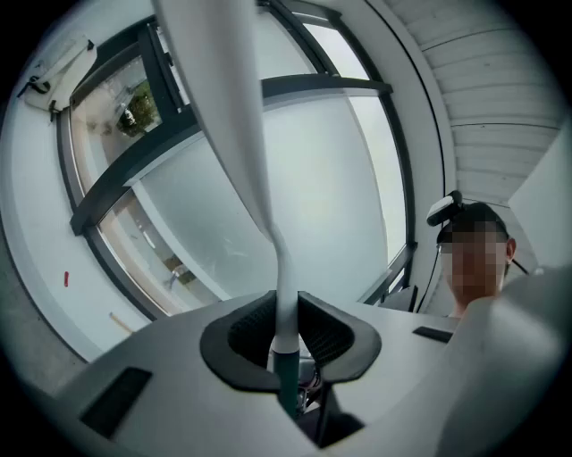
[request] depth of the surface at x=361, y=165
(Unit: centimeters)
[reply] approx. 74.7 cm
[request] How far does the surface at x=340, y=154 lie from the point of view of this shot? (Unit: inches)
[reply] approx. 26.4 in
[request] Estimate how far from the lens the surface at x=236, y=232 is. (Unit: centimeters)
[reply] approx. 53.5 cm
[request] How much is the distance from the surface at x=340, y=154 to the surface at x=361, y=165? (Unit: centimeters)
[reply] approx. 18.7 cm
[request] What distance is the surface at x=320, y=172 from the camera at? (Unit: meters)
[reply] approx. 0.646 m
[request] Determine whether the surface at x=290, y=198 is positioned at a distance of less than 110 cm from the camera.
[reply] yes
